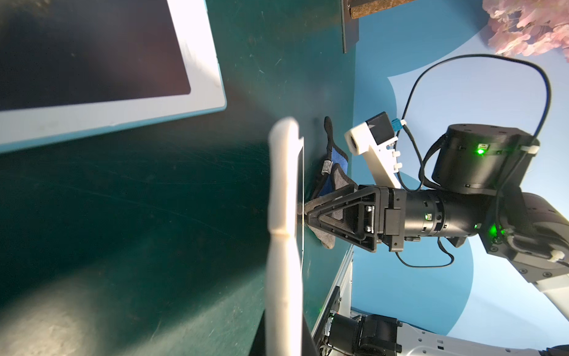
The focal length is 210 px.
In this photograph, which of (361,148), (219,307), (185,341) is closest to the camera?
(185,341)

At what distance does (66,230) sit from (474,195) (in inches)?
13.26

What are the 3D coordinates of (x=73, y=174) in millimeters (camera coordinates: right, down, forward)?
(-85, -1, 81)

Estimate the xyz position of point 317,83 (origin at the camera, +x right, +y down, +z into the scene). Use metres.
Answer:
(0.046, -0.123, 0.298)

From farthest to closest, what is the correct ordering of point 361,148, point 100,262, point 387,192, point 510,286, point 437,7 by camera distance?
point 510,286, point 437,7, point 361,148, point 387,192, point 100,262

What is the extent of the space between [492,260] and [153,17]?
0.782 m

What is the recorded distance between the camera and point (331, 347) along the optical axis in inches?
16.11

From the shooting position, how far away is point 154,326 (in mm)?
113

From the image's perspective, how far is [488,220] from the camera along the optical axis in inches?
8.80

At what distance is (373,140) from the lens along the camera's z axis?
0.773 feet

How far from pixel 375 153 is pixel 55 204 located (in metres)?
0.250

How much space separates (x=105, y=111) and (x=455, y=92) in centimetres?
60.3

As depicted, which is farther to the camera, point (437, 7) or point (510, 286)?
point (510, 286)

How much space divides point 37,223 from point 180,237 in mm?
61

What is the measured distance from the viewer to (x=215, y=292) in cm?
15.2

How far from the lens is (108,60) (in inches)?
3.48

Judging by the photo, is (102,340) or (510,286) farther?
(510,286)

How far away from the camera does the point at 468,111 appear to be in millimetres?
464

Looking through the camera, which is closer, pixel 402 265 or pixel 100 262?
pixel 100 262

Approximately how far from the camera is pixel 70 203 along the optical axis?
0.080 meters

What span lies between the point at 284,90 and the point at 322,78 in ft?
0.394

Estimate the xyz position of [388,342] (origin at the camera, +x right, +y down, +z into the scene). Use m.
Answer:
(0.193, 0.287, 0.372)

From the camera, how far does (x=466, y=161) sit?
212 mm
